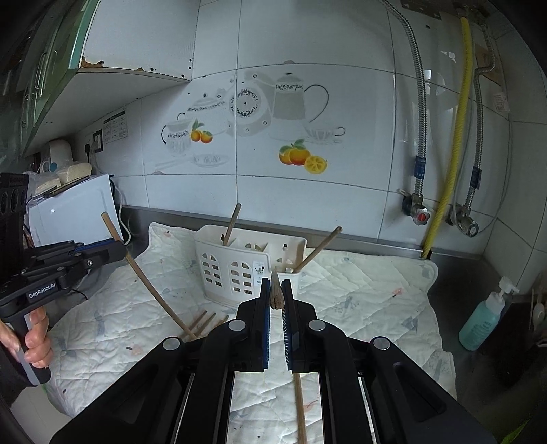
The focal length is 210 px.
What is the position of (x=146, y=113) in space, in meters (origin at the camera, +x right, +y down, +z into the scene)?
(-0.365, -0.345, 0.457)

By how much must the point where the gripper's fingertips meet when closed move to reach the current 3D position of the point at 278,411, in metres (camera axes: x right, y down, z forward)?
(0.007, 0.204, 0.076)

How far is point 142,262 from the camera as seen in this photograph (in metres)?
0.512

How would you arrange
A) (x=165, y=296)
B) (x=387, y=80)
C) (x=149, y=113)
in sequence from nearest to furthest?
(x=387, y=80) < (x=165, y=296) < (x=149, y=113)

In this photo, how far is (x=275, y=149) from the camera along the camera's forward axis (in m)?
0.414

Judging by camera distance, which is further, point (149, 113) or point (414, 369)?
point (149, 113)

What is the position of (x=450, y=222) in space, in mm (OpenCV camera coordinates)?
(395, -22, 342)

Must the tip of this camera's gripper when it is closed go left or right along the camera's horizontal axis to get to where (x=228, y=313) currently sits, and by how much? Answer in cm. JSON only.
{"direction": "left", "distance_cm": 8.6}

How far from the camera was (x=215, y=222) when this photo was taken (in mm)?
504

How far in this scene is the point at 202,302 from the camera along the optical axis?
400 mm

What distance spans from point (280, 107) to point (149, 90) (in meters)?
0.363

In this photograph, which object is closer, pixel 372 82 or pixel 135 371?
pixel 135 371

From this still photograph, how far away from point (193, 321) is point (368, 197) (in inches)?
16.68

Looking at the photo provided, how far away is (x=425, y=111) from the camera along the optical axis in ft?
0.823

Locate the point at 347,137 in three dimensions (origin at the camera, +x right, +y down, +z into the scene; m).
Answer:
(0.144, -0.185, 0.361)

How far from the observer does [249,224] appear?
1.615 ft

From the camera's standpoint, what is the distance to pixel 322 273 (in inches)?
18.13

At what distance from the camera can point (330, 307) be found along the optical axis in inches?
15.70

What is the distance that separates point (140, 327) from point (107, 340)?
82 millimetres

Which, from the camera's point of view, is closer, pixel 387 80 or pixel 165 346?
pixel 165 346

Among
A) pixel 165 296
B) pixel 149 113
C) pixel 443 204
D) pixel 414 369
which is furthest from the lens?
pixel 149 113

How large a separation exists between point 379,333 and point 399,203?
26.3 cm

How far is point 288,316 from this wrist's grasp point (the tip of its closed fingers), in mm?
40

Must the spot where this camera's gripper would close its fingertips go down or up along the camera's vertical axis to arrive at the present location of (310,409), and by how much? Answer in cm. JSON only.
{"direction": "down", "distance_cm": 20.4}

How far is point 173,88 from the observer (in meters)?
0.406

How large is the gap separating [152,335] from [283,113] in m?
0.497

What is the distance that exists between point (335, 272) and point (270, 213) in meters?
0.199
